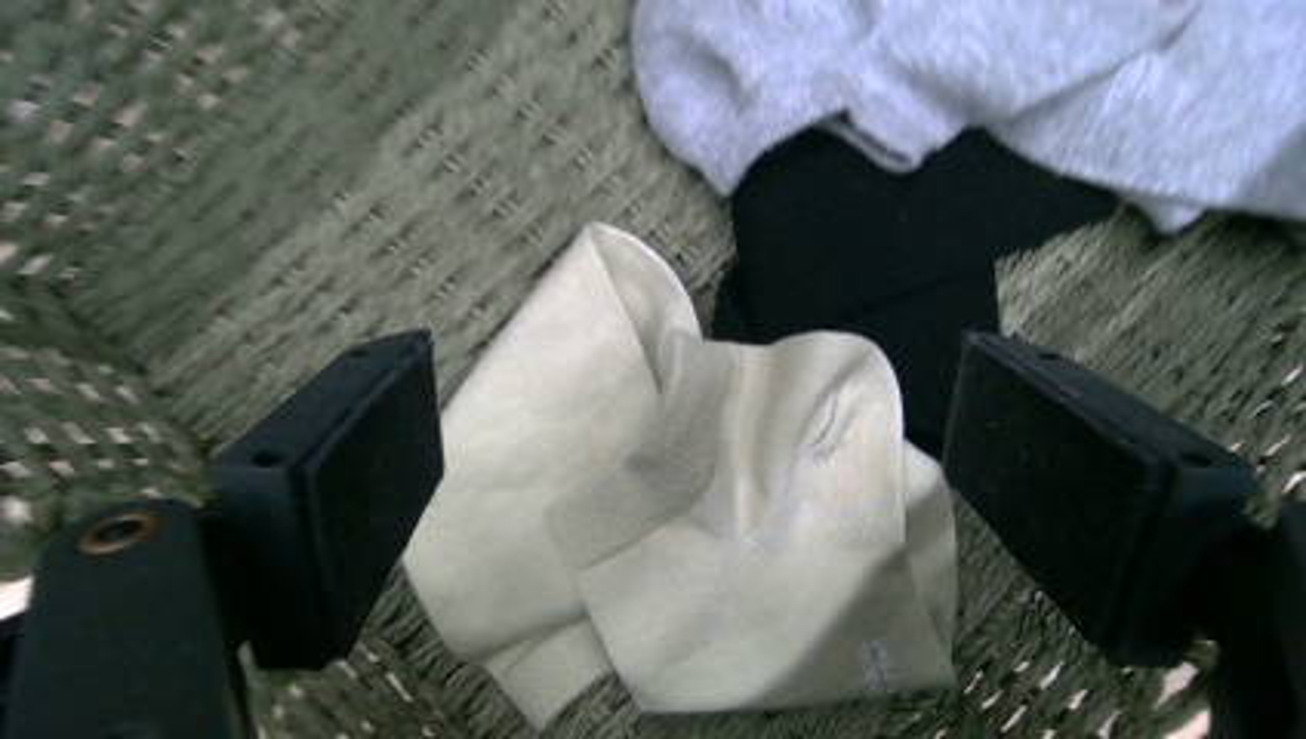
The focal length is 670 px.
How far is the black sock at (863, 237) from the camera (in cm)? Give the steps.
Actual span: about 7.4 cm
Opposite edges: (747, 174), (996, 310)
Apparent span = sqrt((996 - 747)^2 + (310 - 174)^2) = 284 px
Distance from the camera = focal length * actual span / apparent span = 670 * 7.4 / 284 = 17.5 cm
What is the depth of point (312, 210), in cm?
18.9
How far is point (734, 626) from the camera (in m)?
0.161
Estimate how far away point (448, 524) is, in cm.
16.8
